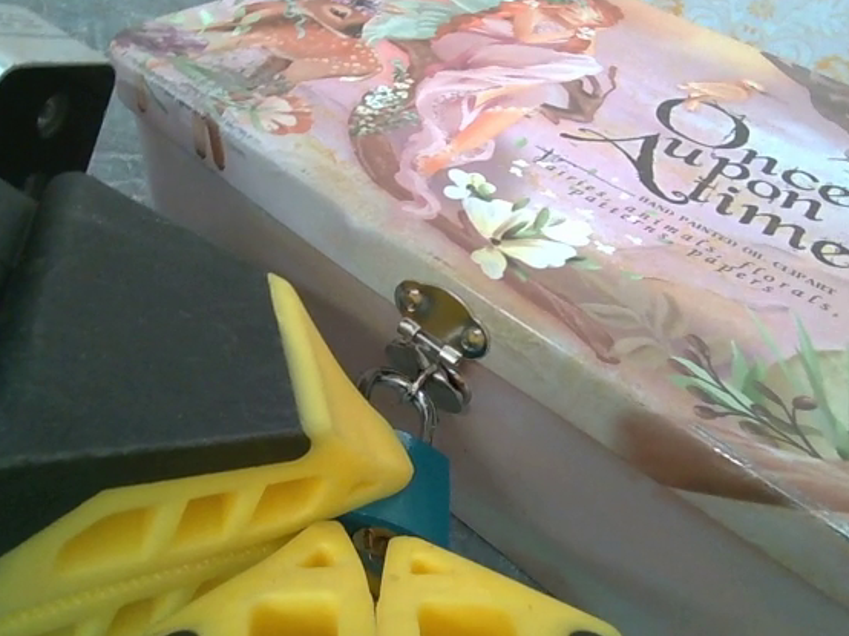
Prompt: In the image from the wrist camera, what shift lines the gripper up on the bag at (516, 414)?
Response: I can't see the bag here.

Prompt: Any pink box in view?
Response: yes

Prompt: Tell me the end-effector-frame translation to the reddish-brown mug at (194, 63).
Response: I can't answer that: there isn't a reddish-brown mug in the photo.

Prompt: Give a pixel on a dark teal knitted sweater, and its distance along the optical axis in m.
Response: I can't see the dark teal knitted sweater here.

